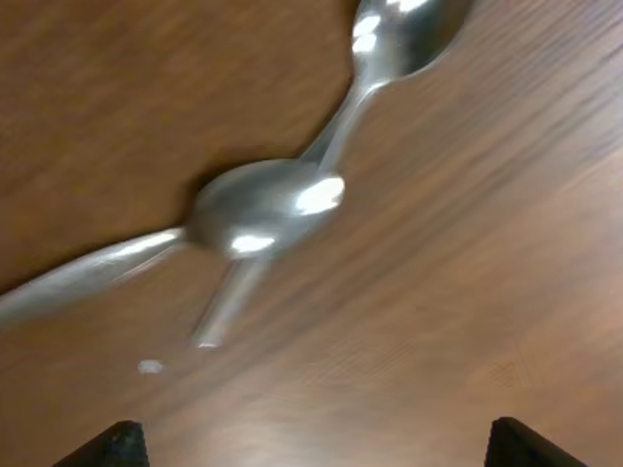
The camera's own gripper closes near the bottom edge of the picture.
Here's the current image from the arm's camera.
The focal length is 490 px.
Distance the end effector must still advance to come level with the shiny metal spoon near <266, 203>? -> 7.5 cm
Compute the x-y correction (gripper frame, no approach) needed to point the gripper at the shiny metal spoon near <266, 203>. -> 1.6 cm left; 2.5 cm up
